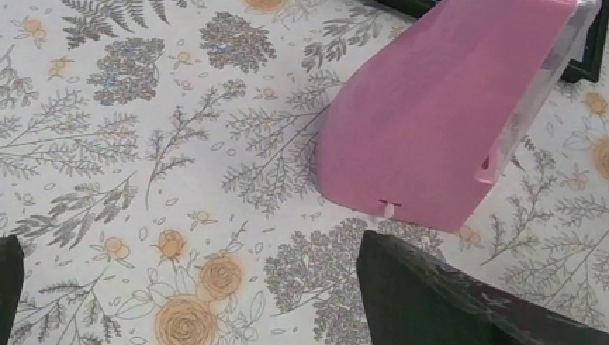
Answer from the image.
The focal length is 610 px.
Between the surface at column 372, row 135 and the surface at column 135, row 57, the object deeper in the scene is the surface at column 135, row 57.
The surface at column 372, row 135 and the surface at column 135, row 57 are 197 mm apart.
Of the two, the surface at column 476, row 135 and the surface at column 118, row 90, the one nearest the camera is the surface at column 476, row 135.
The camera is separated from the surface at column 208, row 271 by 397 mm.
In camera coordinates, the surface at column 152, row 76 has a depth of 453 mm.
